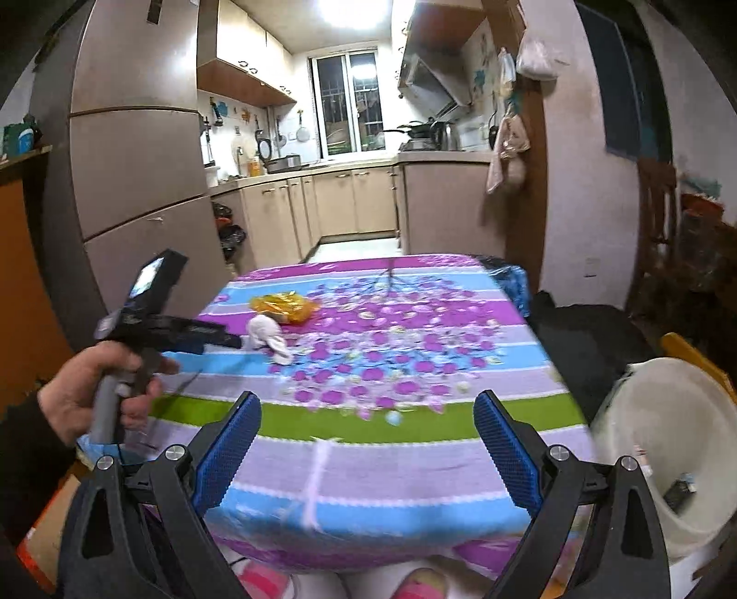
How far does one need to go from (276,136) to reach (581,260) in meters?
3.17

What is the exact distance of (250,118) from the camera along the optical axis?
2215 millimetres

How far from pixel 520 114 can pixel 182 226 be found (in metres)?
1.36

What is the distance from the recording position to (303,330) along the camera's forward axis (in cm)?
41.7

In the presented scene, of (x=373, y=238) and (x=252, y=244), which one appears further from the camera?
(x=373, y=238)

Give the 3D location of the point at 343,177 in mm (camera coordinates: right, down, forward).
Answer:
(-235, -1377, 2595)

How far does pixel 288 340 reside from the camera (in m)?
0.40

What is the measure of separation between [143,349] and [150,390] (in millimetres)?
42

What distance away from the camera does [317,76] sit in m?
2.42

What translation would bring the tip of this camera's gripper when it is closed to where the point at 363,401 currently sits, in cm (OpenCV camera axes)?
(-0.5, 5.2, 15.3)

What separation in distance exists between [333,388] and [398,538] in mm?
177

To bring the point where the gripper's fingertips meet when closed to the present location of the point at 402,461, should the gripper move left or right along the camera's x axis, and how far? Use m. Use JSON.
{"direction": "right", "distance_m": 0.029}

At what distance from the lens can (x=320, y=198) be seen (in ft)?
8.93

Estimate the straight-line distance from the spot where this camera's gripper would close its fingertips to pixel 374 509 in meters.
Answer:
0.12

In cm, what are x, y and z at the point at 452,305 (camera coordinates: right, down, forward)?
(13.4, -1.5, 43.2)

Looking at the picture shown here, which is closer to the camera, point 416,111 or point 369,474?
point 369,474

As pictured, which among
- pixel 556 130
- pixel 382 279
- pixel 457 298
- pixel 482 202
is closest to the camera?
pixel 457 298

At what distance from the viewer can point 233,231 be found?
1.32 metres

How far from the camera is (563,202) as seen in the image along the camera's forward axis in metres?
0.91

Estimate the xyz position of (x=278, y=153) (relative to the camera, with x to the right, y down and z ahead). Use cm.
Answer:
(-101.2, -185.1, 275.5)

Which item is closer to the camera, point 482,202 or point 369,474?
point 369,474

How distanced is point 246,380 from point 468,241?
127.7cm

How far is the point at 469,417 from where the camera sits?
0.24 m

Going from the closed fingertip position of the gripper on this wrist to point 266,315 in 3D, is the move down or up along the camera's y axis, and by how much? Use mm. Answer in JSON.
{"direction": "up", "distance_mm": 35}

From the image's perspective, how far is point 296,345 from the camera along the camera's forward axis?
38.2 cm

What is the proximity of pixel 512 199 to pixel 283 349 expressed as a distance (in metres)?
1.25

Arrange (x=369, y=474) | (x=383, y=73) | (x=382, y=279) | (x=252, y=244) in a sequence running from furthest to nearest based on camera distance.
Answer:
(x=383, y=73) > (x=252, y=244) > (x=382, y=279) > (x=369, y=474)
